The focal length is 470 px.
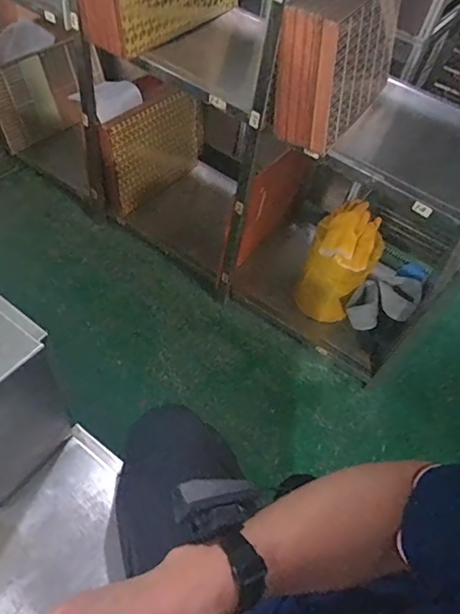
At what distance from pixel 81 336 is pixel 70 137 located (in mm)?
984

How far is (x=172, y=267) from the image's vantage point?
5.793 feet

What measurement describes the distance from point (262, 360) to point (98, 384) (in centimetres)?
54.7

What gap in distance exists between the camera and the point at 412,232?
170.7cm

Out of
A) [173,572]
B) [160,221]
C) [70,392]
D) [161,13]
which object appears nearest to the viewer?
[173,572]

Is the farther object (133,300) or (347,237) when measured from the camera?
(133,300)

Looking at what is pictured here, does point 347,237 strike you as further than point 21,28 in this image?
No

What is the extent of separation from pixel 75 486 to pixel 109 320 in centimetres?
98.6

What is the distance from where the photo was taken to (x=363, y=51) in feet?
3.673

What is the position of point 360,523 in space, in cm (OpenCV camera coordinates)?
(11.0, 18.3, 40.1)

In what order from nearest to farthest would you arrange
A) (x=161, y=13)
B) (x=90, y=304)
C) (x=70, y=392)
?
(x=161, y=13), (x=70, y=392), (x=90, y=304)

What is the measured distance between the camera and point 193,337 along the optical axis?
165.2cm

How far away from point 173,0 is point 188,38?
0.389 feet

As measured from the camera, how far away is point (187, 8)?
1.361 meters

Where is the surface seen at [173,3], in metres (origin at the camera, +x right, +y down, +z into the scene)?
(-0.161, -0.864, 1.314)

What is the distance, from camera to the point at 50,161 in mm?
1976

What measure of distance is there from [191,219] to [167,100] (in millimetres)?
474

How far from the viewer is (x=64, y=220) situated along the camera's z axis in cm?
184.1

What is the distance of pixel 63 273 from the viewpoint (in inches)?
67.69

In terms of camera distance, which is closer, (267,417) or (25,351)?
(25,351)

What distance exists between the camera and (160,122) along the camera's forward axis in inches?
70.41

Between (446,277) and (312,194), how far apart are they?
58.1 centimetres

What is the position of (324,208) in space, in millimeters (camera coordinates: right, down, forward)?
(377, -395, 1863)
